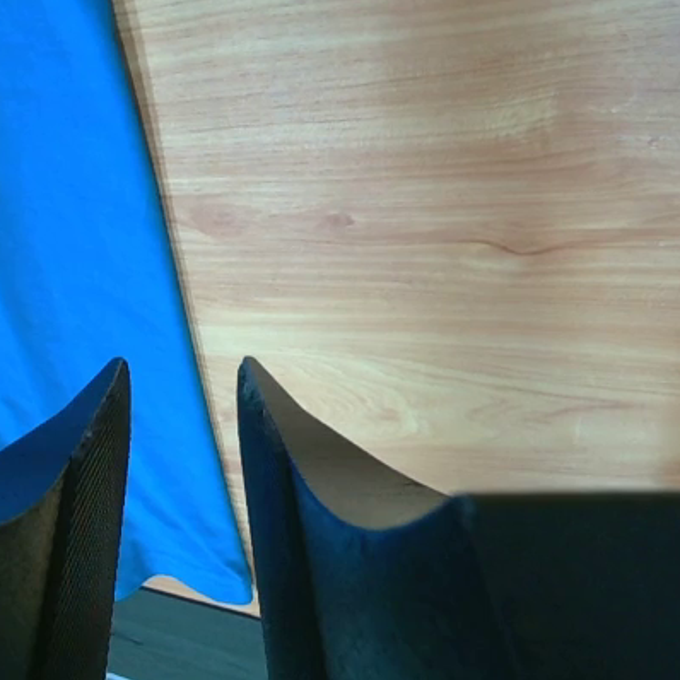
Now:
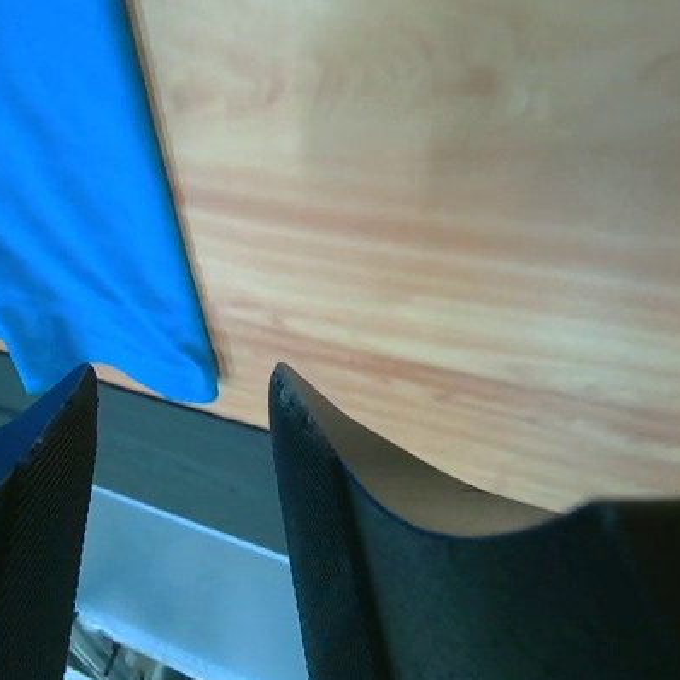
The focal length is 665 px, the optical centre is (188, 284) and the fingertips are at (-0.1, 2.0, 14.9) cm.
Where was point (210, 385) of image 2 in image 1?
[247, 590]
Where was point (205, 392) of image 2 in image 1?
[244, 596]
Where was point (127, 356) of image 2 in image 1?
[186, 569]
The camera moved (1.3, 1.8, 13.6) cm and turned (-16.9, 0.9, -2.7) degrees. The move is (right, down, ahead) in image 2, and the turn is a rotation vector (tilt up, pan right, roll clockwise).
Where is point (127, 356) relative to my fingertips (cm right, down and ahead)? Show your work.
In image 1: (186, 569)
Lens distortion: small
With the camera's turn undone = (186, 569) rotated by (16.9, -0.9, 2.7) degrees = (168, 357)
Disparity in x = 168 - 127 = 41 px
Pixels from centre = 168 - 188 = -20 px
Depth = (focal length × move right - pixels from centre × move ahead) / disparity = (665 × 1.3 - (-20) × 13.6) / 41 = (864.5 - (-272)) / 41 = 1136.5 / 41 = 27.7 cm
Right of the camera = (x - centre x) × depth / focal length = (127 - 188) × 27.7 / 665 = -2.5 cm
Down from the camera = (y - centre y) × depth / focal length = (356 - 284) × 27.7 / 665 = 3.0 cm
Offset = (right, down, depth) - fingertips = (-2.5, 3.0, 27.7) - (-0.1, 2.0, 14.9) = (-2.4, 1.0, 12.8) cm
Between the fingers? no
